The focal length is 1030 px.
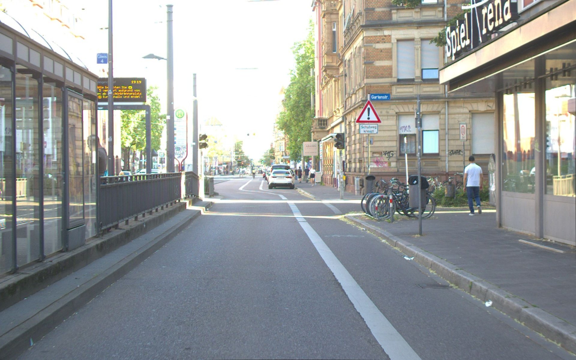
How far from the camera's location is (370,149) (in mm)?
55223

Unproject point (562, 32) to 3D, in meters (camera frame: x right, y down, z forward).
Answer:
(3.71, -1.92, 13.77)

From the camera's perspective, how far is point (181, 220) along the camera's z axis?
27.0 metres

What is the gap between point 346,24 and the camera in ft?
224

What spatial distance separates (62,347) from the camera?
881cm

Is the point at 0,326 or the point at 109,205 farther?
the point at 109,205

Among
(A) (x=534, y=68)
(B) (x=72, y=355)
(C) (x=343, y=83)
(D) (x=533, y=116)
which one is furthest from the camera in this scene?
(C) (x=343, y=83)

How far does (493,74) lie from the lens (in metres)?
19.2

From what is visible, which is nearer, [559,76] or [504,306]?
[504,306]

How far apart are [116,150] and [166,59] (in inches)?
550

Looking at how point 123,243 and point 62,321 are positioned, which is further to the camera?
point 123,243

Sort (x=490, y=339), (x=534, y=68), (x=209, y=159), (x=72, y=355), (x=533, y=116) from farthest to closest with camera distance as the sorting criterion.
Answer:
(x=209, y=159)
(x=533, y=116)
(x=534, y=68)
(x=490, y=339)
(x=72, y=355)

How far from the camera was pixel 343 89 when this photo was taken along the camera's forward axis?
2872 inches

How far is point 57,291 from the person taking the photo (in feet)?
38.3

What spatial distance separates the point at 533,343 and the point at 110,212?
29.9ft

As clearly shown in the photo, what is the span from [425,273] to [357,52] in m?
45.0

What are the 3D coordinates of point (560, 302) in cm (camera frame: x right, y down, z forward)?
(297, 136, 1113)

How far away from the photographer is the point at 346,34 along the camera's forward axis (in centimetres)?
6824

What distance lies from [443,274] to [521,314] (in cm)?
479

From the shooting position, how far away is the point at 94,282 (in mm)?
12597

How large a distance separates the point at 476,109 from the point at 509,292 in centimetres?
3886

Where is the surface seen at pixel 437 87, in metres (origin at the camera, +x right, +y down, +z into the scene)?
(7.43, -4.34, 50.52)

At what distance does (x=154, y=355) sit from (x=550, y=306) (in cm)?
462
